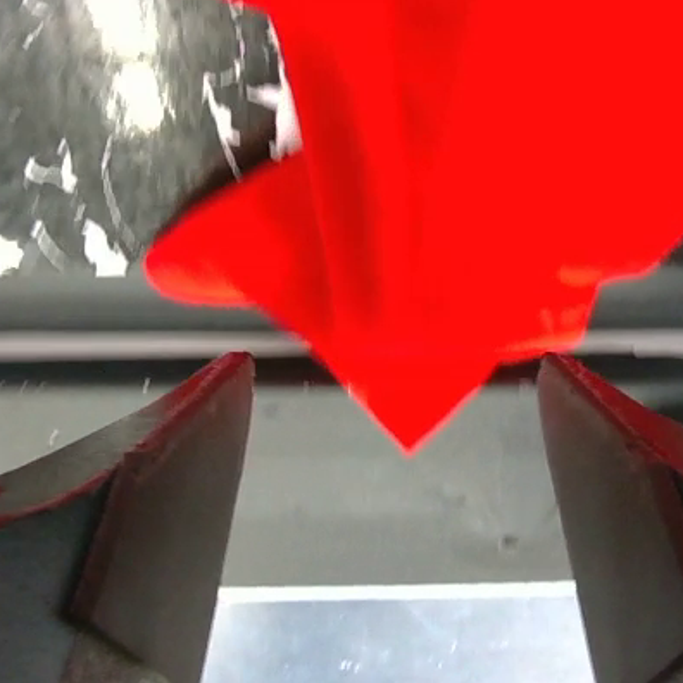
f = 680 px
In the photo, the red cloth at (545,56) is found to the right of the gripper.
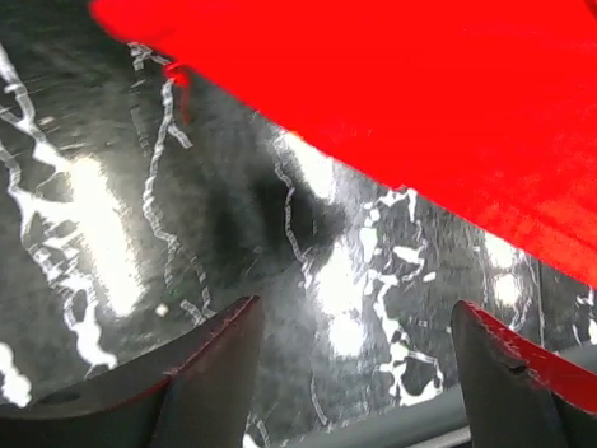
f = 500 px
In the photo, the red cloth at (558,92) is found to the right of the gripper.
